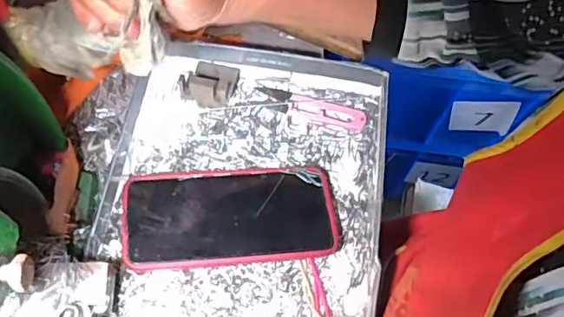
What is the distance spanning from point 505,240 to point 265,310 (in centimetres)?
19.4

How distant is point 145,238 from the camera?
39.8 centimetres

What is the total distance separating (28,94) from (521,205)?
312 mm

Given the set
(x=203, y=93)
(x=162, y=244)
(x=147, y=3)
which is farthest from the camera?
(x=203, y=93)

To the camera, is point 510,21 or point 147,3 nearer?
point 147,3

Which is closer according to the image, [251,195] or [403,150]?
[251,195]

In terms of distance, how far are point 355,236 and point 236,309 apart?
0.365ft

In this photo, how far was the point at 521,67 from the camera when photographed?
371mm

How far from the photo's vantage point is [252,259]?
403mm

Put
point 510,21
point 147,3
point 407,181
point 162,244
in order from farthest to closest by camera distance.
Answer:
point 407,181 > point 162,244 > point 510,21 > point 147,3

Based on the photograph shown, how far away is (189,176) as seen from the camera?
0.43 meters

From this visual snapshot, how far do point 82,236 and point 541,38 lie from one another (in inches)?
13.70

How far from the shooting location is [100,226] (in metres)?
0.41

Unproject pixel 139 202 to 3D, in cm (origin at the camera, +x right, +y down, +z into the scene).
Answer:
(-10.9, 3.3, 41.1)

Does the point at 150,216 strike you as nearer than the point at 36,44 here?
No

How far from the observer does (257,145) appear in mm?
463

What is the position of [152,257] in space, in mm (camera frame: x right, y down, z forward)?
(-94, 72, 391)

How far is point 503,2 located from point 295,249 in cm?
22.0

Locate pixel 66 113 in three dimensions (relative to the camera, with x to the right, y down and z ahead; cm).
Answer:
(-18.9, -4.0, 47.4)

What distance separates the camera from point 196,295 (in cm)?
39.7

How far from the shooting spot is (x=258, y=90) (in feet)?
1.60

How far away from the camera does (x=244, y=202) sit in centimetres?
42.3

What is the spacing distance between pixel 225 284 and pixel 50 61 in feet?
0.66
